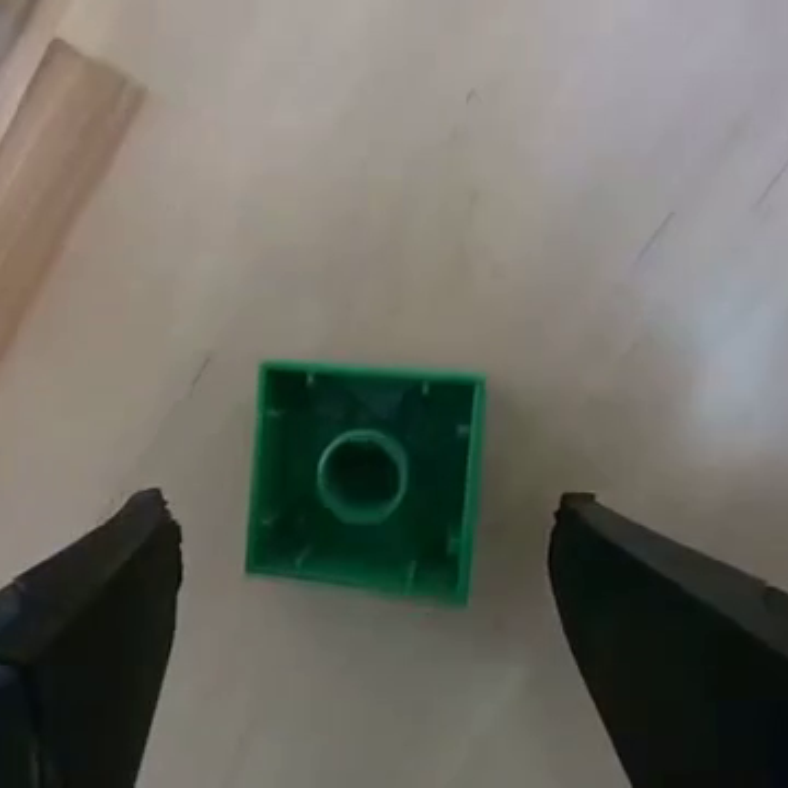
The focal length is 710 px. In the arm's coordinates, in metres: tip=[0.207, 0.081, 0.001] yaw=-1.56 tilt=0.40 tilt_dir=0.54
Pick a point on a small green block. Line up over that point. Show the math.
Small green block: at (366, 480)
Spot straight below the gripper: (374, 516)
Error right in the picture ≈ -0.002 m
Error up in the picture ≈ 0.006 m
Picture right, in the arm's axes = (cos(yaw), sin(yaw)) = (cos(-1.56), sin(-1.56)) = (0.011, -1.000)
Picture up, in the arm's axes = (-sin(yaw), cos(yaw)) = (1.000, 0.011)
Move = error right · picture right + error up · picture up = -0.002 · (0.011, -1.000) + 0.006 · (1.000, 0.011) = (0.006, 0.002) m
Goal = tip + move = (0.207, 0.081) + (0.006, 0.002) = (0.213, 0.083) m
Distance to move = √(0.006² + 0.002²) = 0.006 m
Already lined up (within 0.02 m)? 0.006 < 0.02, so yes
